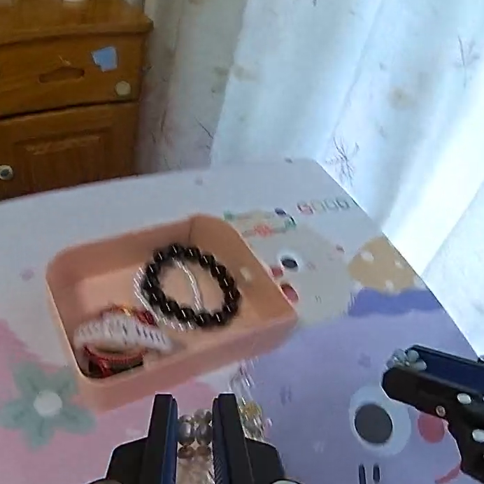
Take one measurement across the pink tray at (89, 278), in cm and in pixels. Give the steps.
Real size ≈ 18.0 cm
Edges: (63, 337), (266, 270)
Apparent size = √((266 - 63)² + (337 - 270)²) = 214 px
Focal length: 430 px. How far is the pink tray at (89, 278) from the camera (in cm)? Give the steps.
Distance = focal length · real size / apparent size = 430 · 18.0 / 214 = 36.2 cm
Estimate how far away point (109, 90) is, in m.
0.794
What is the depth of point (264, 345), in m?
0.356
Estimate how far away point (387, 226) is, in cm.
50.2
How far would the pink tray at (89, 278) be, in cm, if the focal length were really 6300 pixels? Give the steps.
Distance = focal length · real size / apparent size = 6300 · 18.0 / 214 = 529.9 cm
